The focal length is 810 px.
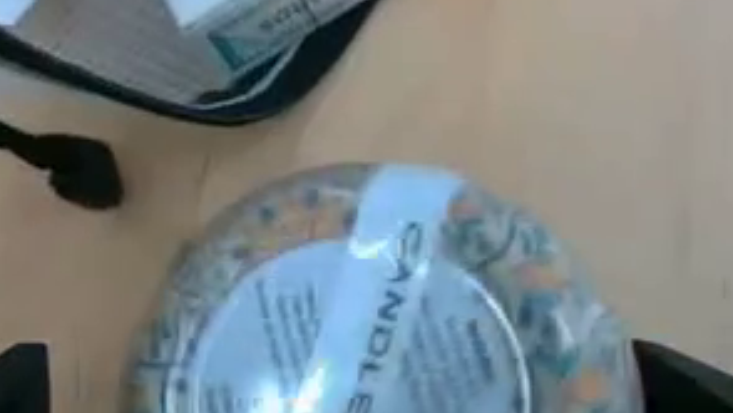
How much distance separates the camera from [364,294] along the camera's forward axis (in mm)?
91

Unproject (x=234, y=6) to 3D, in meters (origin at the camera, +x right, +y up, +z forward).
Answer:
(-0.022, 0.033, 0.135)

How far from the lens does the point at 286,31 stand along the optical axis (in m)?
0.14

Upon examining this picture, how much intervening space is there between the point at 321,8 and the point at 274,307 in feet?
0.23

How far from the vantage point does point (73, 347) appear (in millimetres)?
138

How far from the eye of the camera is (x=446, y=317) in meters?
0.09

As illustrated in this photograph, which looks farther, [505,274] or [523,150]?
[523,150]

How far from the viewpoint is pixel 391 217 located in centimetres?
9.5

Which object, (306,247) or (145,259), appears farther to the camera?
(145,259)

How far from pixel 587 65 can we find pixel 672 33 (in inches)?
0.55

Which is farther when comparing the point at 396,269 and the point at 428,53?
the point at 428,53

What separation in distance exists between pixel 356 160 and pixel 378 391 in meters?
0.06

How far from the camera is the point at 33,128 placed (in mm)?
153

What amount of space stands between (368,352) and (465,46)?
0.235 feet

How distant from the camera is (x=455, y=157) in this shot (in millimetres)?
138

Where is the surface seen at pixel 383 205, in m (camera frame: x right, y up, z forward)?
(0.002, 0.000, 0.096)

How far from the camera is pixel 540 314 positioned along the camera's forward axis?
0.09 meters
